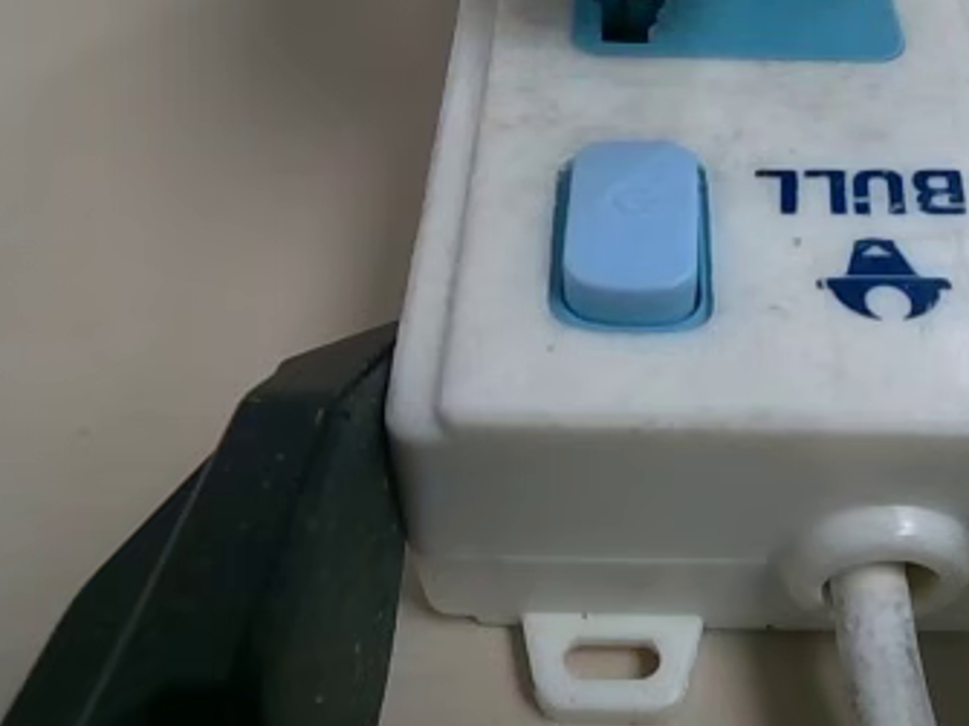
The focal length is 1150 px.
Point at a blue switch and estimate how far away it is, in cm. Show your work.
Pixel: (632, 221)
Edge pixels: (559, 234), (704, 234)
Apparent span = 704 − 559 = 145 px
True span ≈ 1.1 cm
Distance = focal length × true span / apparent span = 1150 × 1.1 / 145 = 8.7 cm
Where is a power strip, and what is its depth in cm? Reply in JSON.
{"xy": [753, 334], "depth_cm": 8.8}
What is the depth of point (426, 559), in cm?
9.7
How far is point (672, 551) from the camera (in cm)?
9.4
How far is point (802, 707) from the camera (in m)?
0.100
